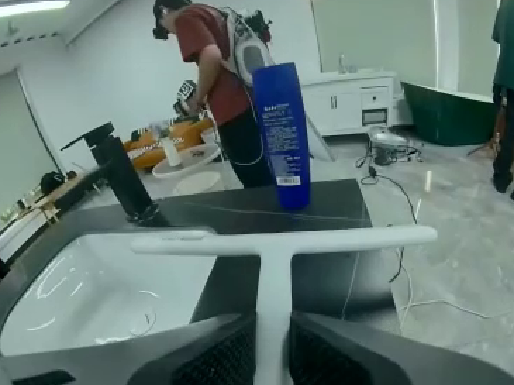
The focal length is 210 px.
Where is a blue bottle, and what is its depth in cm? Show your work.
Position in the image: (279, 133)
Edge pixels: (264, 140), (308, 132)
Size in the image = √((308 − 264)² + (140 − 132)²) = 45 px
Actual size ≈ 5.2 cm
Distance from the camera = focal length × actual size / size in the image = 210 × 5.2 / 45 = 24.3 cm
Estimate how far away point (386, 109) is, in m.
2.075
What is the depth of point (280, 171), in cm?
26.3
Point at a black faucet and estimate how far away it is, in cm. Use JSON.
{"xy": [120, 172], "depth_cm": 32.7}
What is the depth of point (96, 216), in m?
0.450
